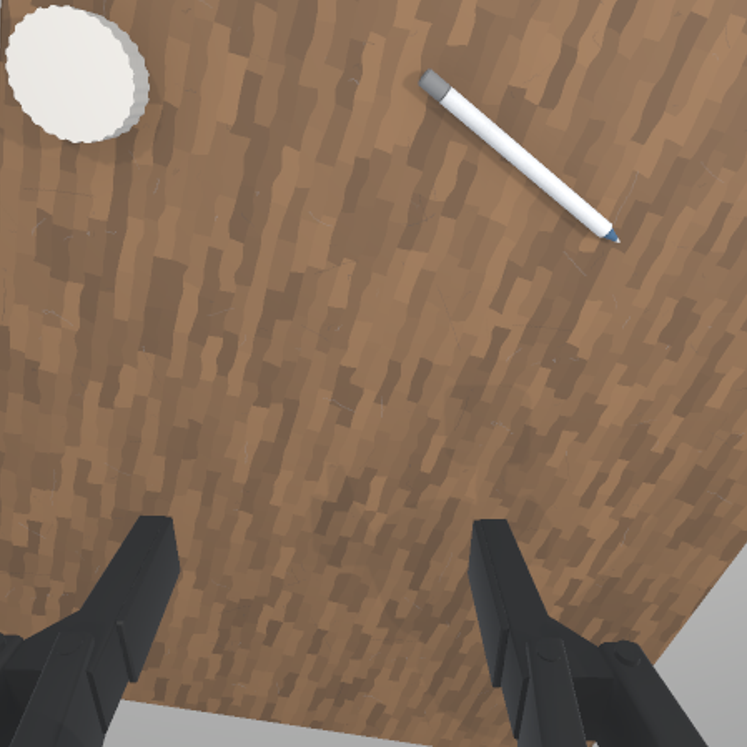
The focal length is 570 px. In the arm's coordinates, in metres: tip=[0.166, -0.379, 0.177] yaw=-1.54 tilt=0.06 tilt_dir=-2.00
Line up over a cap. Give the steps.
Cap: pixel (77, 74)
Spot straight below the gripper: (328, 299)
Error right in the image: about -0.107 m
Error up in the image: about 0.113 m
Image right, in the arm's axes = (cos(yaw), sin(yaw)) = (cos(-1.54), sin(-1.54)) = (0.031, -1.000)
Image up, in the arm's axes = (-sin(yaw), cos(yaw)) = (1.000, 0.031)
Move = error right * image right + error up * image up = -0.107 * (0.031, -1.000) + 0.113 * (1.000, 0.031) = (0.110, 0.111) m
New position = tip + move = (0.166, -0.379) + (0.110, 0.111) = (0.276, -0.268) m
Distance to move = sqrt(0.110^2 + 0.111^2) = 0.156 m
Already lined up (within 0.02 m)? 0.156 >= 0.02, so no
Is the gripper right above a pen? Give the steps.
Pen: pixel (516, 153)
Spot straight below the gripper: (328, 299)
Error right in the image: about 0.095 m
Error up in the image: about 0.078 m
Image right, in the arm's axes = (cos(yaw), sin(yaw)) = (cos(-1.54), sin(-1.54)) = (0.031, -1.000)
Image up, in the arm's axes = (-sin(yaw), cos(yaw)) = (1.000, 0.031)
Move = error right * image right + error up * image up = 0.095 * (0.031, -1.000) + 0.078 * (1.000, 0.031) = (0.081, -0.093) m
New position = tip + move = (0.166, -0.379) + (0.081, -0.093) = (0.247, -0.472) m
Distance to move = sqrt(0.081^2 + (-0.093)^2) = 0.123 m
Lined up (within 0.02 m)? 0.123 >= 0.02, so no
